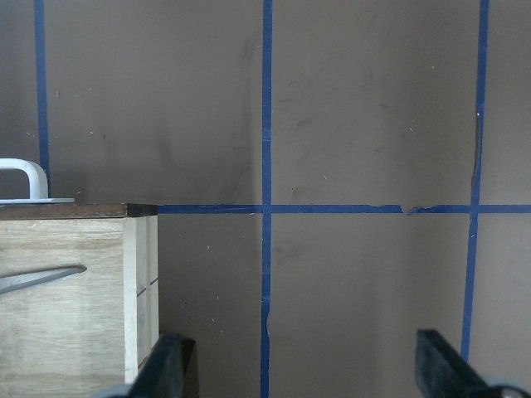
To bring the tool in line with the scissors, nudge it left.
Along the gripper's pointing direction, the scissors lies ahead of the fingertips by 6 in.
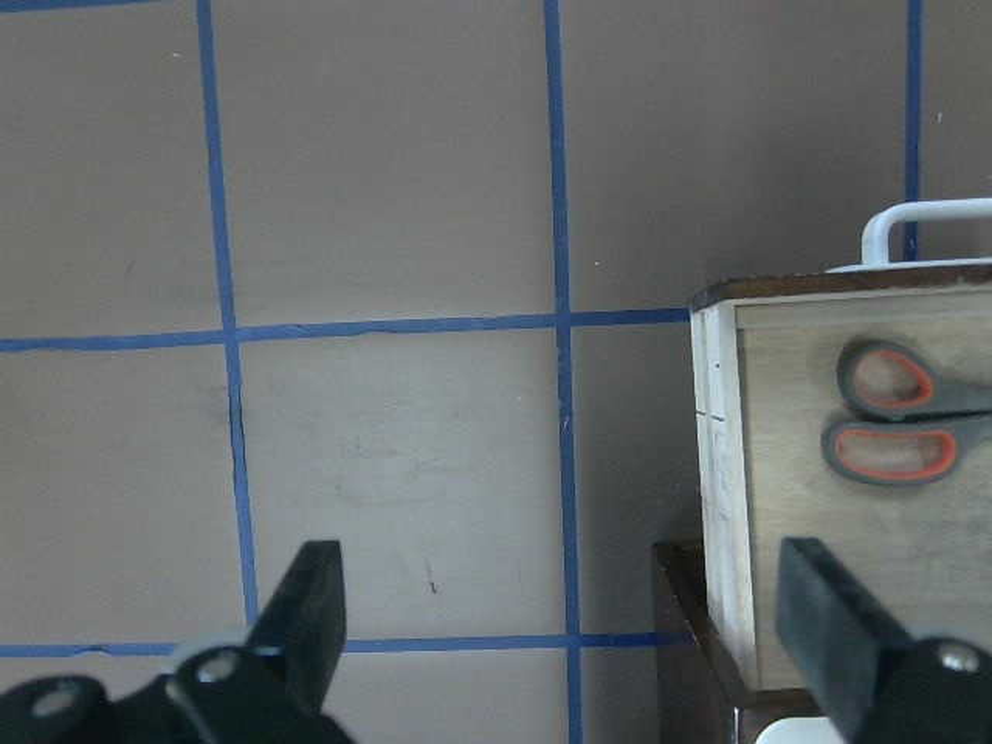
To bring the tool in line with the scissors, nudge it right.
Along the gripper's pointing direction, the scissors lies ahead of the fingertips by 9 in.
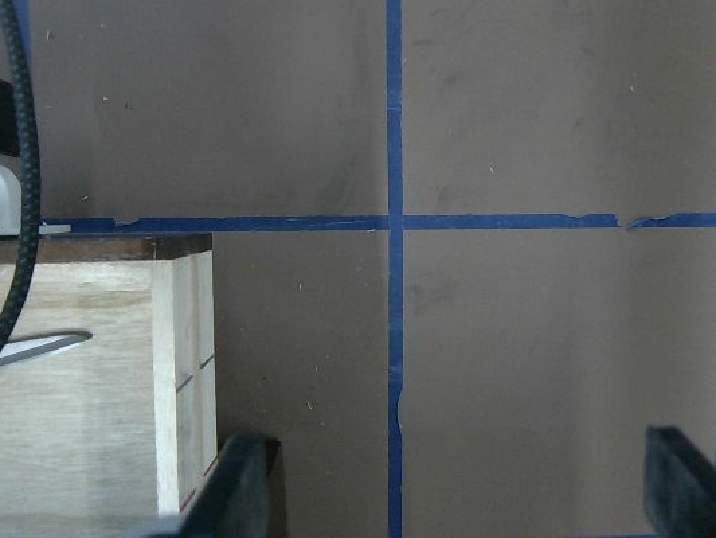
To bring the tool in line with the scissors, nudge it left.
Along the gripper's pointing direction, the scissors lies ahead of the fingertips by 5 in.
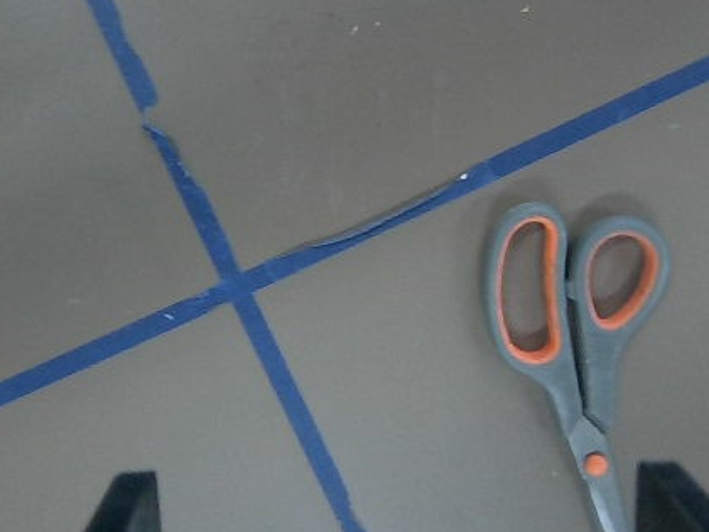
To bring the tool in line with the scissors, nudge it right.
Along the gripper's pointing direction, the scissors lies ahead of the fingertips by 7 in.
